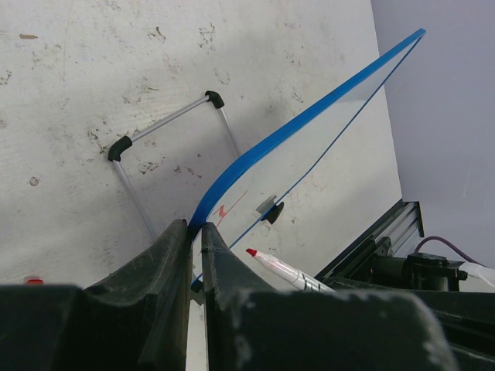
Estimate the camera's range to the marker at 300,280.
7.6 inches
Is the gripper more to the left than the marker at 300,280 is? Reply YES or NO.
YES
